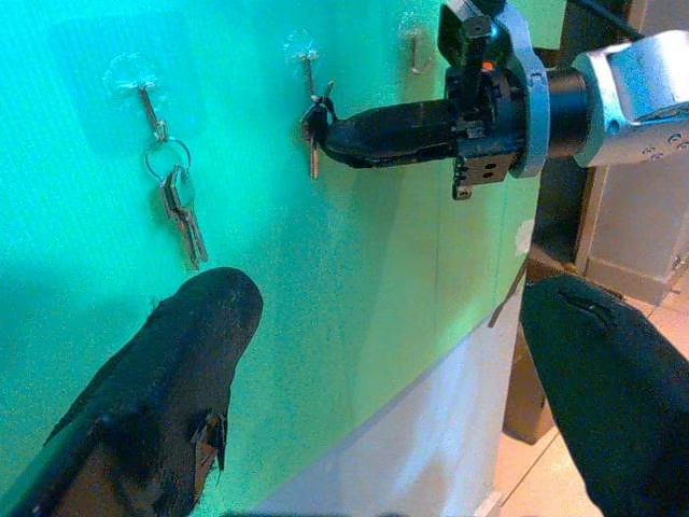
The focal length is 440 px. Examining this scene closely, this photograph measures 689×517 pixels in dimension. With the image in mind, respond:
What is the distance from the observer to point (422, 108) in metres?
0.224

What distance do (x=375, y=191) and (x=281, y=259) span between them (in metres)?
0.084

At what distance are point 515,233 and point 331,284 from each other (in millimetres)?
265

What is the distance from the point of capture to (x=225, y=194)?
222 mm

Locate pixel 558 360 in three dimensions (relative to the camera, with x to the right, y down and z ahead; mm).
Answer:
(41, 20, 86)

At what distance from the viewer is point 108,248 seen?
0.189 m

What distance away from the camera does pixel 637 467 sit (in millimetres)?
65

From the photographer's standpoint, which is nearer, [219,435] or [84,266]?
[219,435]

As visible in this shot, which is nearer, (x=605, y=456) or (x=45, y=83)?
(x=605, y=456)

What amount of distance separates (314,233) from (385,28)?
0.432 ft

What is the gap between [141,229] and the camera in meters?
0.196

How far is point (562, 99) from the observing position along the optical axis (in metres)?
0.212

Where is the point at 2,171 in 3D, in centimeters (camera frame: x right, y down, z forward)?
(-12.6, -3.1, 15.8)

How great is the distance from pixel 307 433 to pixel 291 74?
258 mm

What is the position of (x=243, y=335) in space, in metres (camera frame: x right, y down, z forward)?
(-0.022, 0.017, 0.094)

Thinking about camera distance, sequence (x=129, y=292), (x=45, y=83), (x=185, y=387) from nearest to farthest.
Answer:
(x=185, y=387), (x=45, y=83), (x=129, y=292)

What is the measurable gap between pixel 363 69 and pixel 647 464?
0.248 metres

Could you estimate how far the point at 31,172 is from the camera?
0.164 meters

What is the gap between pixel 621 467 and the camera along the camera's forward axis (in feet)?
0.222

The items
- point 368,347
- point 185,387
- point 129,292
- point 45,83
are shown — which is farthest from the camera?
point 368,347

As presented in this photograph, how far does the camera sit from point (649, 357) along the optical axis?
67mm

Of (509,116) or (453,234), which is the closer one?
(509,116)

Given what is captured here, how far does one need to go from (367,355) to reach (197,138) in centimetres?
22.5
